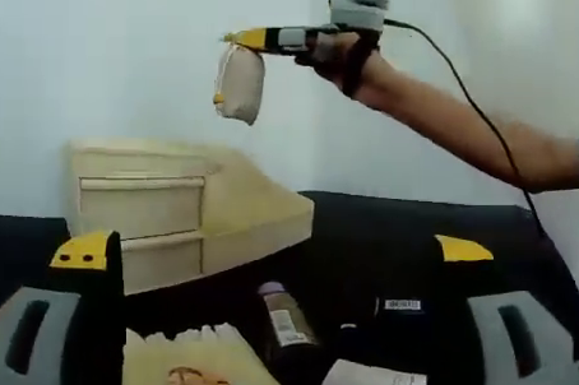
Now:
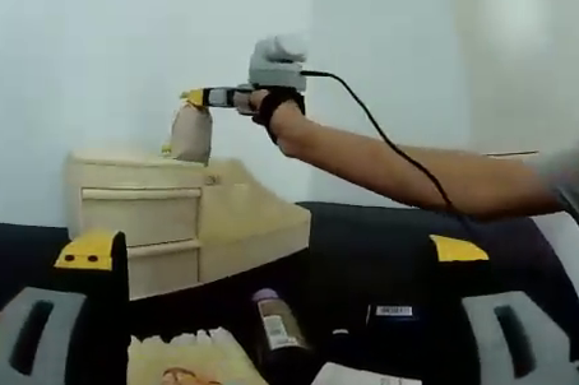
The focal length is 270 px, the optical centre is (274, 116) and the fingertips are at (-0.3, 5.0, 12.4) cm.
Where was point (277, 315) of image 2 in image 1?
[284, 310]
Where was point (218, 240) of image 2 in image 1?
[221, 230]
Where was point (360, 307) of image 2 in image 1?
[367, 300]
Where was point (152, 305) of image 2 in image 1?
[153, 299]
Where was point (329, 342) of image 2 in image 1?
[337, 336]
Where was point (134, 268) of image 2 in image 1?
[131, 263]
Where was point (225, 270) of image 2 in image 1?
[228, 262]
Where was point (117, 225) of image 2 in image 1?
[116, 216]
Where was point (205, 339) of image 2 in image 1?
[210, 335]
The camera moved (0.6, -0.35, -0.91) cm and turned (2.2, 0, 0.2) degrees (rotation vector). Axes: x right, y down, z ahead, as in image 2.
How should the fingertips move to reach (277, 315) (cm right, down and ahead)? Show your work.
Same point in image 1: (284, 310)
Lens distortion: too large to triangulate
Depth by eye ≈ 16.7 cm
Right of the camera ≈ 0.2 cm
Down from the camera ≈ 15.4 cm
From the fingertips = (right, down, depth) - fingertips = (0.2, 15.4, 16.7) - (-0.3, 5.0, 12.4) = (0.5, 10.4, 4.3) cm
Would the fingertips close on that exact spot? no
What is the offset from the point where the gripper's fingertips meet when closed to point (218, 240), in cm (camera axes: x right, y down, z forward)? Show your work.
Same point in image 1: (221, 230)
Lens distortion: too large to triangulate
Depth by eye ≈ 28.8 cm
Right of the camera ≈ -6.5 cm
Down from the camera ≈ 14.5 cm
From the fingertips = (right, down, depth) - fingertips = (-6.5, 14.5, 28.8) - (-0.3, 5.0, 12.4) = (-6.2, 9.5, 16.4) cm
Would the fingertips close on that exact spot? no
